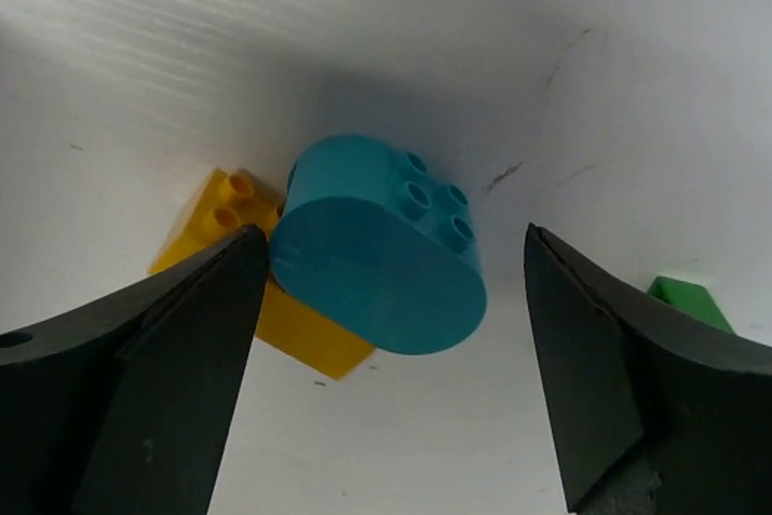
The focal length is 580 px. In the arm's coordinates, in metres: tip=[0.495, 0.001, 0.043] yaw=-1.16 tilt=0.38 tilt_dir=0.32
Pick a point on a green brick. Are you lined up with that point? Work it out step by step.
Green brick: at (689, 298)
Spot straight below the gripper: (394, 238)
Offset right in the picture ≈ 0.098 m
Offset up in the picture ≈ -0.041 m
Picture right, in the arm's axes = (cos(yaw), sin(yaw)) = (cos(-1.16), sin(-1.16)) = (0.399, -0.917)
Picture up, in the arm's axes = (-sin(yaw), cos(yaw)) = (0.917, 0.399)
Move = offset right × picture right + offset up × picture up = 0.098 × (0.399, -0.917) + (-0.041) × (0.917, 0.399) = (0.002, -0.106) m
Target = tip + move = (0.495, 0.001) + (0.002, -0.106) = (0.497, -0.105) m
Length of the move = √(0.002² + (-0.106)²) = 0.106 m
Lined up (within 0.02 m)? 0.106 ≥ 0.02, so no
